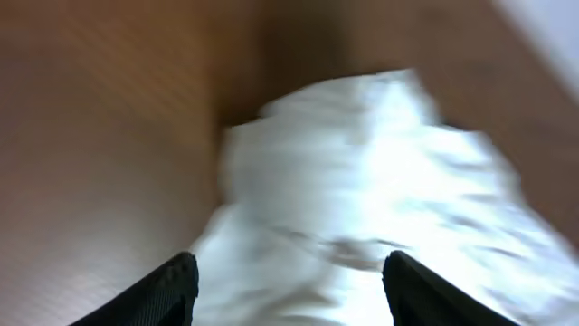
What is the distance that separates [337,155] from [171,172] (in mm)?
139

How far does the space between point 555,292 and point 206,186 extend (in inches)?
17.27

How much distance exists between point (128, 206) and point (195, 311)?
9.3 centimetres

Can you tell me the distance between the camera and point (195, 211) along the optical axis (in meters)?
0.22

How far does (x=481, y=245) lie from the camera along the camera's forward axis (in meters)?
0.32

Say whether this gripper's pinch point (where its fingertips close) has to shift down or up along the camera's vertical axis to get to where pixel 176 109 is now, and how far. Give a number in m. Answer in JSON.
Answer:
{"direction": "up", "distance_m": 0.075}

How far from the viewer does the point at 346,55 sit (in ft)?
0.89

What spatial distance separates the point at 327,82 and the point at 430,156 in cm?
13.2

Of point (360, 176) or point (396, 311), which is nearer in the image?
point (396, 311)

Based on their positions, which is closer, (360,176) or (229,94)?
(229,94)

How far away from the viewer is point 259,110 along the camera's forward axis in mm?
242

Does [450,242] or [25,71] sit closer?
[25,71]

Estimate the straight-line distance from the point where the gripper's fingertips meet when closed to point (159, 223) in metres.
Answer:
0.15

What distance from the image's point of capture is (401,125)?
0.29m

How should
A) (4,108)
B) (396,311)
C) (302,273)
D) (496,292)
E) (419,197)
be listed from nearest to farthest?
(396,311)
(4,108)
(302,273)
(419,197)
(496,292)

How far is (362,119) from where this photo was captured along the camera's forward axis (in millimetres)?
272

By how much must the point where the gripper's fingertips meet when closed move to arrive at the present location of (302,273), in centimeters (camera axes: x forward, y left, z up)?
(15.6, -1.1, -5.9)

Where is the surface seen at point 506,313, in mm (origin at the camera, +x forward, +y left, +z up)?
(332, -246, -171)

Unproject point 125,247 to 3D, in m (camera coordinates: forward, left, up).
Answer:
(0.208, 0.119, -0.060)

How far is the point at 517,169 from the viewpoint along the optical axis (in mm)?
342

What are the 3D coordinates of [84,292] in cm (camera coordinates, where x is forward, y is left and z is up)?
(19.9, 14.2, -8.8)

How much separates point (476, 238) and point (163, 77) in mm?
347

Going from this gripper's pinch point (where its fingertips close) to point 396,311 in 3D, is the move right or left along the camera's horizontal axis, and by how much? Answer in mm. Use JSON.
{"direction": "right", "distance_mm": 32}

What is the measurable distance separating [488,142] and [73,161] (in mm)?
392

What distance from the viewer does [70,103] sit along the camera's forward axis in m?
0.20

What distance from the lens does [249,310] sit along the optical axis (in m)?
0.23

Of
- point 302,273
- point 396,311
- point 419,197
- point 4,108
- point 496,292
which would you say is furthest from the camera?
point 496,292
